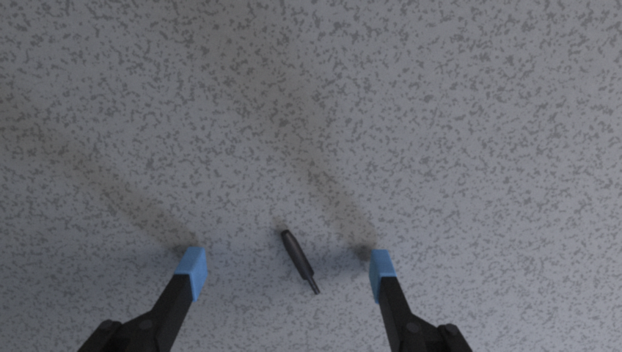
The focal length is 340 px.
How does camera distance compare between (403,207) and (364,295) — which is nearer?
(403,207)

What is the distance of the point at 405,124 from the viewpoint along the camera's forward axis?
6.29 inches

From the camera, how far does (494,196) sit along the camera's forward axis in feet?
0.577

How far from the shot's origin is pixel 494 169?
17.0 centimetres

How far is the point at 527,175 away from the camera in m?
0.172

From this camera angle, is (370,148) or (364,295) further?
(364,295)

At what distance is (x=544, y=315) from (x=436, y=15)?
0.628ft

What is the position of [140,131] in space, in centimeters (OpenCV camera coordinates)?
(-8.0, -2.1, 15.8)

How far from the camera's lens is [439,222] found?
181 millimetres

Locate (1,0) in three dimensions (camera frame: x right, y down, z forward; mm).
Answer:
(-125, -71, 136)

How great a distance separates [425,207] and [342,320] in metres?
0.087

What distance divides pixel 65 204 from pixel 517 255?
0.244 meters

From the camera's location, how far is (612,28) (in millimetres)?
145

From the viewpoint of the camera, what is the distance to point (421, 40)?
146mm

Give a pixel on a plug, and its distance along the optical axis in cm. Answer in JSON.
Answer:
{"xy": [299, 259], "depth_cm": 17.9}

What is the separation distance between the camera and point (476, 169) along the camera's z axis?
6.68 inches

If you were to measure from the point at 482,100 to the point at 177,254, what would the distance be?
174 mm

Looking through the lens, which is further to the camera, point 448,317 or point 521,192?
point 448,317
